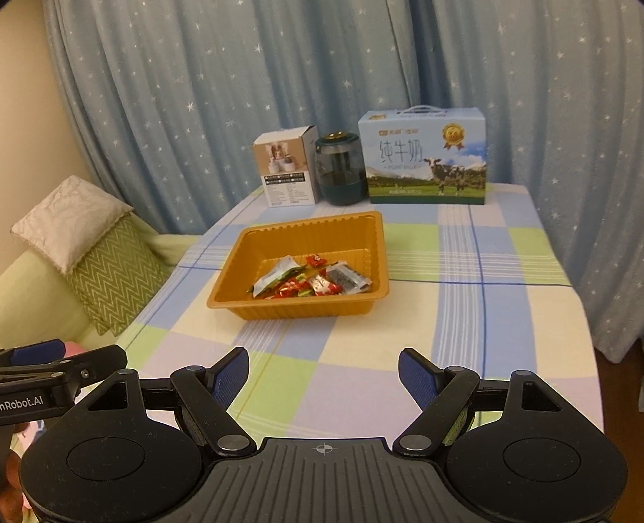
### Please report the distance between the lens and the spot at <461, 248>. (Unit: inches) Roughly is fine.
21 in.

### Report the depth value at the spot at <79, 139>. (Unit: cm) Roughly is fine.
114 cm.

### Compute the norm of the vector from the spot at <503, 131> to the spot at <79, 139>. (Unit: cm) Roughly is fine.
180 cm.

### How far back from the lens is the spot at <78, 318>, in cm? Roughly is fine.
102 cm.

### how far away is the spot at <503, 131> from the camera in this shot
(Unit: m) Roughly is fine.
0.67 m.

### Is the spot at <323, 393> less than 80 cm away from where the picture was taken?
Yes.

